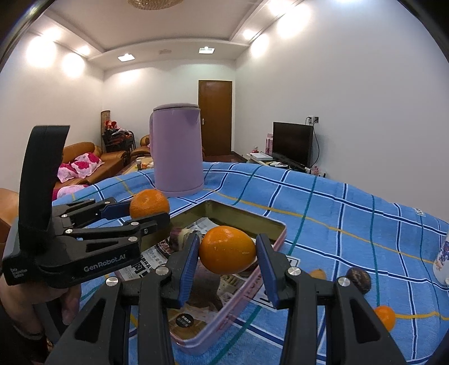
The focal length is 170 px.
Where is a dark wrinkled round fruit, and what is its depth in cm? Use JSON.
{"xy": [359, 276], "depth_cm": 14.6}
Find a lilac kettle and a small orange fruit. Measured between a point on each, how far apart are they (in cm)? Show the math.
Lilac kettle: at (175, 127), depth ≈ 35.9 cm
Small orange fruit: at (226, 248), depth ≈ 10.6 cm
Offset in the image plane ≈ 21.8 cm
Depth offset = 35.9 - 10.6 = 25.3 cm
Distance = sqrt(offset in the image plane^2 + depth offset^2) = sqrt(21.8^2 + 25.3^2) = 33.4 cm
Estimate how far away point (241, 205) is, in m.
0.381
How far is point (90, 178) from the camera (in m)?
1.723
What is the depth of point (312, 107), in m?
1.554
